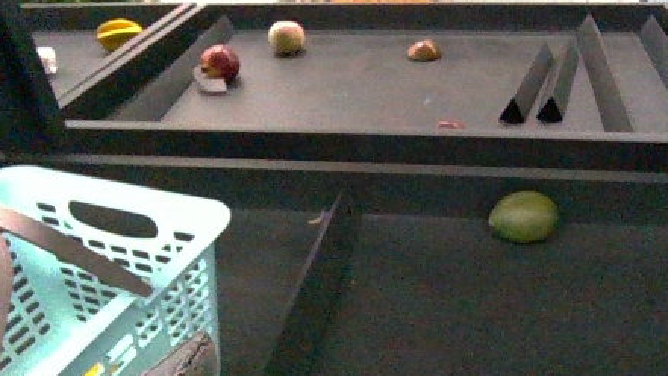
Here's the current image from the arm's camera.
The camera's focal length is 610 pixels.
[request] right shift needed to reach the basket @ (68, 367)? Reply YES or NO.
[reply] NO
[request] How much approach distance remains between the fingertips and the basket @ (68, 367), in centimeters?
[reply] The basket @ (68, 367): 20.2 centimeters.
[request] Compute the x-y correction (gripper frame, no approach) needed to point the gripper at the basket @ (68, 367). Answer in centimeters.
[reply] Shift 22.4 centimeters to the left and 19.6 centimeters down.
